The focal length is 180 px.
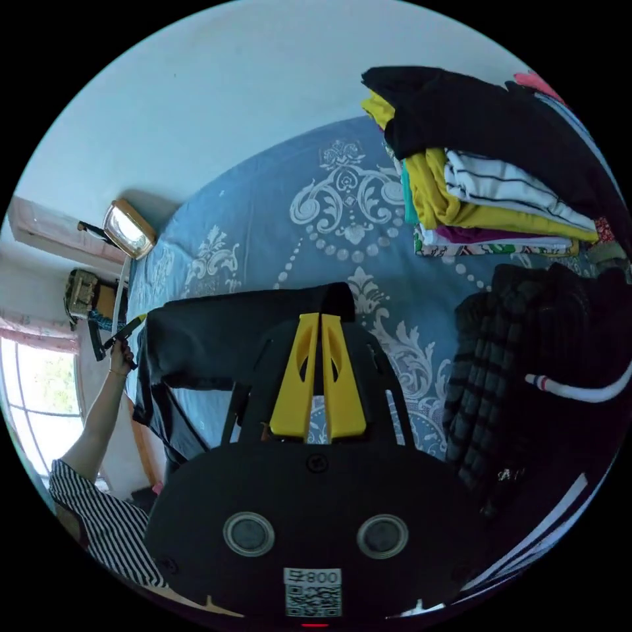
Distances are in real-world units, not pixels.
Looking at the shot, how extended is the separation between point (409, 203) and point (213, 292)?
41.8 cm

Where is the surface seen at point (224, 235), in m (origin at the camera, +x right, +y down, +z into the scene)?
(-0.235, -0.219, 0.407)

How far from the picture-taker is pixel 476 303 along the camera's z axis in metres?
0.157

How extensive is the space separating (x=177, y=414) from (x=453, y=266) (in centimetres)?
70.8

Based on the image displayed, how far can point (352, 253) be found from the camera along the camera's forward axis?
26.3 cm

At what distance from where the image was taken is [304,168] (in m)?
0.330

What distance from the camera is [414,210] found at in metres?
0.168

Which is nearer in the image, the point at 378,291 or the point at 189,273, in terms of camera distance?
the point at 378,291

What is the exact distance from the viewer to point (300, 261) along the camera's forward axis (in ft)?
0.982

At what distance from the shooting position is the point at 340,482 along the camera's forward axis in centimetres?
4.0

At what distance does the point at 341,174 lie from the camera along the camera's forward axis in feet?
0.956

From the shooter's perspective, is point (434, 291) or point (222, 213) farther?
point (222, 213)

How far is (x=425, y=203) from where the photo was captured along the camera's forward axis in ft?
0.446

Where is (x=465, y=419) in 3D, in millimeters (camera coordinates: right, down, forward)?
(149, 98, 132)

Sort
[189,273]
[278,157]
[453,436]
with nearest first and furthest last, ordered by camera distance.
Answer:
[453,436] < [278,157] < [189,273]

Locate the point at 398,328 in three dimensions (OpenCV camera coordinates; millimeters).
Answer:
(105, 9, 222)

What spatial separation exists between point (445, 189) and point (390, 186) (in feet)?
0.572

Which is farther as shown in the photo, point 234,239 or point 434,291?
point 234,239

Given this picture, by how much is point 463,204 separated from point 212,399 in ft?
1.697

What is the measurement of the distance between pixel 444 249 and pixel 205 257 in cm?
53.1

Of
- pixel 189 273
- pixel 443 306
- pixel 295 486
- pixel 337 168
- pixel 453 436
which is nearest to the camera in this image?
pixel 295 486

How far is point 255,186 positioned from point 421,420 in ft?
1.924

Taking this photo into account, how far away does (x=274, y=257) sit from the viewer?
32.5 centimetres
